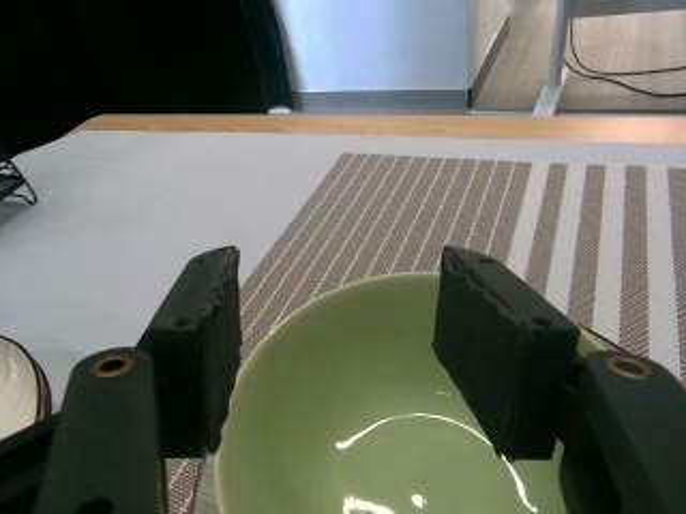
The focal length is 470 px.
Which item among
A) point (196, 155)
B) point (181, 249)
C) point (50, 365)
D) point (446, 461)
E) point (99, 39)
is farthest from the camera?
point (99, 39)

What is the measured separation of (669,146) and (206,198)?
0.347m

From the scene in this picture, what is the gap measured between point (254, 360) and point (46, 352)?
205 mm

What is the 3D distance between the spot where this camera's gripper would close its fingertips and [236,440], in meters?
0.070

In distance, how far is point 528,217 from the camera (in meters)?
0.307

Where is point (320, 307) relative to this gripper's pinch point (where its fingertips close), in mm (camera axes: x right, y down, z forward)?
(-7, 13, 66)

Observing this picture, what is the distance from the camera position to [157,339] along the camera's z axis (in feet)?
0.228

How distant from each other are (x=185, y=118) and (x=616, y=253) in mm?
503

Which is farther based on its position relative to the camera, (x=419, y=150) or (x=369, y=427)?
(x=419, y=150)

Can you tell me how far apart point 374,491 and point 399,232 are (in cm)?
17.5

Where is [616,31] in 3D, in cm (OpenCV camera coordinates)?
(115.4, -96.3, 208.5)

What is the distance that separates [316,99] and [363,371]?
6.489 ft

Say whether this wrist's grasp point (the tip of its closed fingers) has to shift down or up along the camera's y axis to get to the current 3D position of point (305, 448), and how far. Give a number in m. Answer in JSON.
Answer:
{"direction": "down", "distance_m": 0.068}

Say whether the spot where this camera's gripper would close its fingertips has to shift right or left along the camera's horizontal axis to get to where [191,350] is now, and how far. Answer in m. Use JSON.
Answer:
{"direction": "left", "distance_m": 0.021}

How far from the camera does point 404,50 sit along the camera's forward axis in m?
1.735

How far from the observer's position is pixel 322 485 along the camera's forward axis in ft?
0.585

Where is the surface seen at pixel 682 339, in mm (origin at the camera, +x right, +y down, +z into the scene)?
(154, 38, 227)

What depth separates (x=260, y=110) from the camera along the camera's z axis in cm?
154.7

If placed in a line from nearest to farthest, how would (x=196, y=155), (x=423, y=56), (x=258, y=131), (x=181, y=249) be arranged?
(x=181, y=249) → (x=196, y=155) → (x=258, y=131) → (x=423, y=56)

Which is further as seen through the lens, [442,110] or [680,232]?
[442,110]

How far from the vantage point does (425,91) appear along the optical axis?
5.922 feet

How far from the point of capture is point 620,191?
1.021 feet

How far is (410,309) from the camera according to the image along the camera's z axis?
0.186 m

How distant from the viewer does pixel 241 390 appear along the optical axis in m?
0.154

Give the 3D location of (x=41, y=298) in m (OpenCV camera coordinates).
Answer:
(-0.226, 0.031, 0.328)

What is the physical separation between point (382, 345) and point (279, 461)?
60mm
